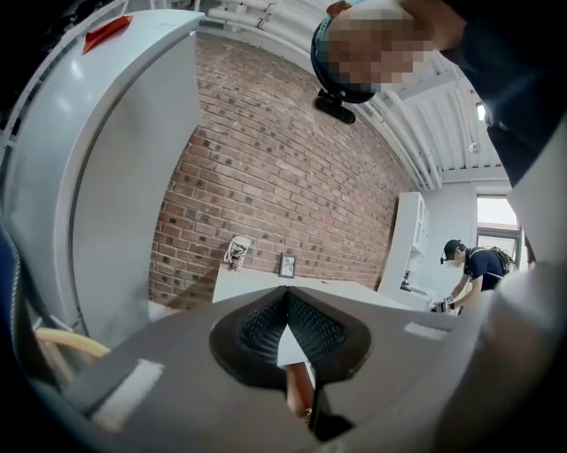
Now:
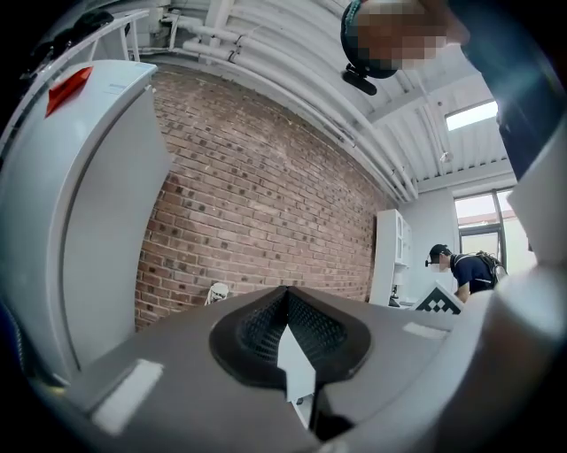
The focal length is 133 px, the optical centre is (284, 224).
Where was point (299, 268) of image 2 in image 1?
[320, 234]
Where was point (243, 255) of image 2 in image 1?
[266, 212]
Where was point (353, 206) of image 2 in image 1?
[377, 182]
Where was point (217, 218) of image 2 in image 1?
[243, 172]
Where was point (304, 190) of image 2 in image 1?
[330, 157]
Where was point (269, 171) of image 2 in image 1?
[297, 133]
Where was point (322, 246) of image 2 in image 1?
[344, 215]
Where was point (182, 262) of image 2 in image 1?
[204, 213]
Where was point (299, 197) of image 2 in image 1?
[324, 163]
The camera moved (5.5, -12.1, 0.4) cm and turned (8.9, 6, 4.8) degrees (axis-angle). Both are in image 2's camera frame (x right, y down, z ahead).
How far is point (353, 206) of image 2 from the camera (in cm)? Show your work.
Match in image 1: (377, 182)
Lens distortion: too large to triangulate
Estimated depth ~ 135.1 cm
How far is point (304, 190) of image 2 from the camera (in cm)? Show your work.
Match in image 1: (330, 157)
Lens distortion: too large to triangulate
Estimated depth ~ 102.9 cm
